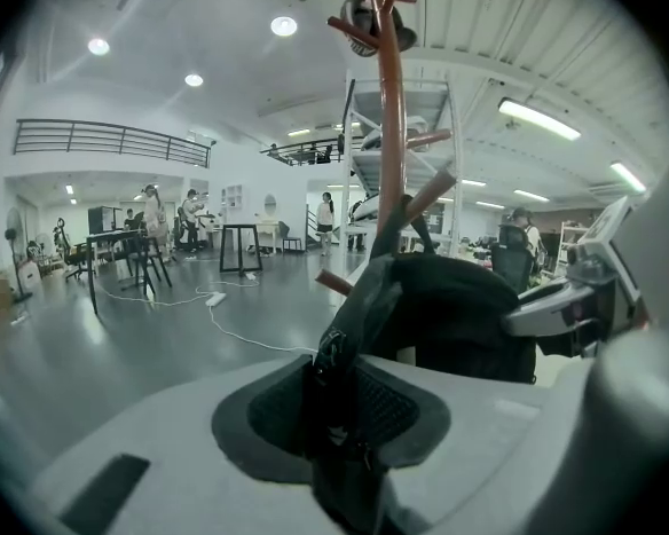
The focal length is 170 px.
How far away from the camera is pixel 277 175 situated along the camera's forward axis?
14.191 feet

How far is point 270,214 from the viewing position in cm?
439.7

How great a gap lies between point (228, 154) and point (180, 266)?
3.986m

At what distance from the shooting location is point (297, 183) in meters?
4.328

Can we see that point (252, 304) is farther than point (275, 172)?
No

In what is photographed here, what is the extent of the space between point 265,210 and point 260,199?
1.127 feet

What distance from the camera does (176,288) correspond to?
1703mm

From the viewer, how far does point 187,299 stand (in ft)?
4.854

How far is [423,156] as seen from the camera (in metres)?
0.748

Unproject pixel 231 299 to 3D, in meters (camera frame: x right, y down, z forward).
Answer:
(-1.060, 0.330, 1.604)

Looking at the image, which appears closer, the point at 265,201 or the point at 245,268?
the point at 245,268

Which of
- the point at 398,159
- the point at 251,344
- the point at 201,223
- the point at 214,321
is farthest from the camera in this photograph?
the point at 201,223

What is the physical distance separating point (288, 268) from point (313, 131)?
6124 mm

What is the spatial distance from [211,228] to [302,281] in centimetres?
400.1

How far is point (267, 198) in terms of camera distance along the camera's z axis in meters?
4.375

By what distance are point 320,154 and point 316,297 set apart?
571.9cm

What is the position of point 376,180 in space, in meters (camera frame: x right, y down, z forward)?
(0.351, -0.727, 1.341)

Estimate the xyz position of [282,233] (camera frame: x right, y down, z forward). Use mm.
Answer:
(-1298, -867, 4161)

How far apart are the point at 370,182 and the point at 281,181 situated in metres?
3.745

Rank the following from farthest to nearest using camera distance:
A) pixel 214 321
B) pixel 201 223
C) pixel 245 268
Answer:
pixel 201 223 → pixel 245 268 → pixel 214 321

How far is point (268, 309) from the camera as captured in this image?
1486 millimetres

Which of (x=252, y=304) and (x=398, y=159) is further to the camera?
(x=252, y=304)

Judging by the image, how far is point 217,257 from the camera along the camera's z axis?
339.5cm
